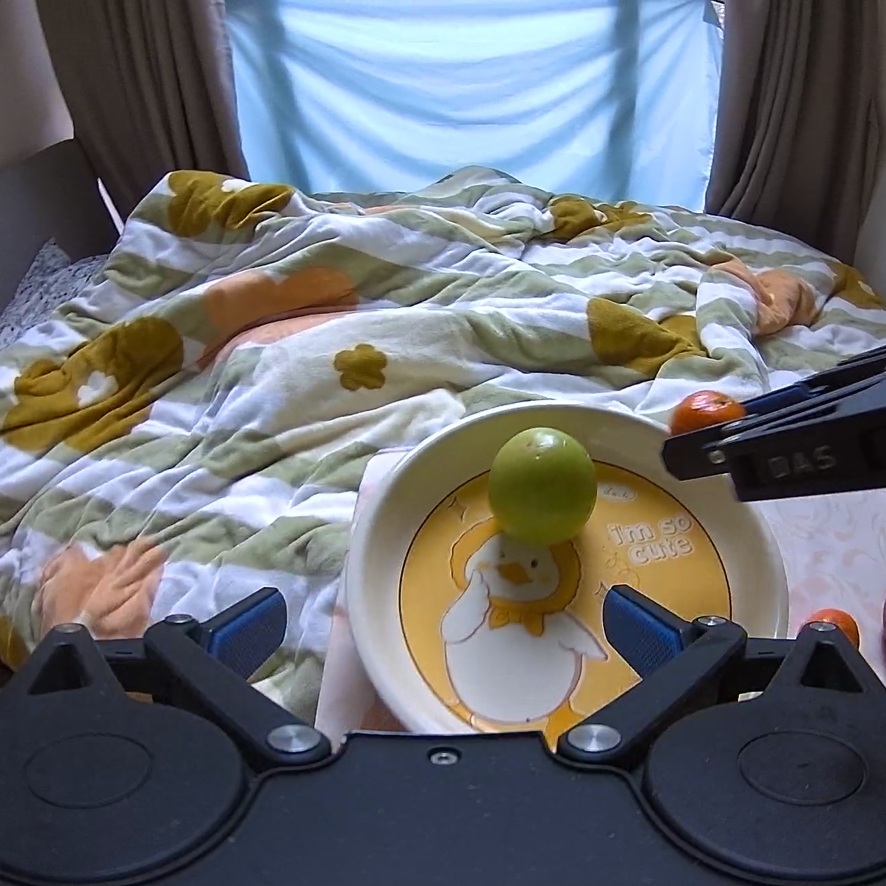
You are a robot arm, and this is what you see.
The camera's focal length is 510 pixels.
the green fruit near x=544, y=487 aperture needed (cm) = 5.0
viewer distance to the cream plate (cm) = 21.6
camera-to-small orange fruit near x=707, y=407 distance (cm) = 18.7
